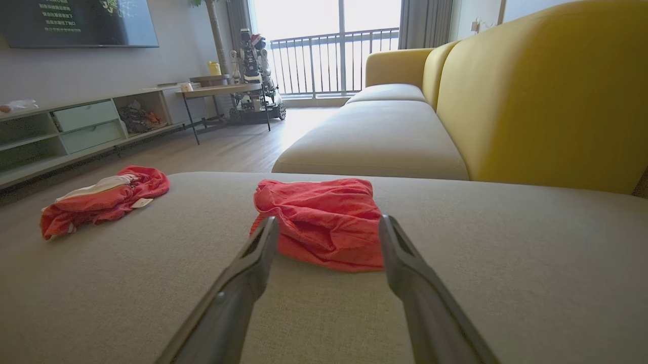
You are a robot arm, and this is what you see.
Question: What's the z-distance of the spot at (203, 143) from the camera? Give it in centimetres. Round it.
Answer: The camera is 237 cm from the spot at (203, 143).

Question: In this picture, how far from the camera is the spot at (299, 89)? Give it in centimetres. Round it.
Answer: The depth is 409 cm.

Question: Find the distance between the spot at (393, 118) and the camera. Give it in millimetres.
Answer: I'd say 1086 mm.

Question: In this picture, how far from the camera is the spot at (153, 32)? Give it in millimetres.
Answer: That's 2482 mm.

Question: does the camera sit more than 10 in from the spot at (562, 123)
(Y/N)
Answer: Y

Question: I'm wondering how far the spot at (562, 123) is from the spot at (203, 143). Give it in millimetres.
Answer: ~2529 mm

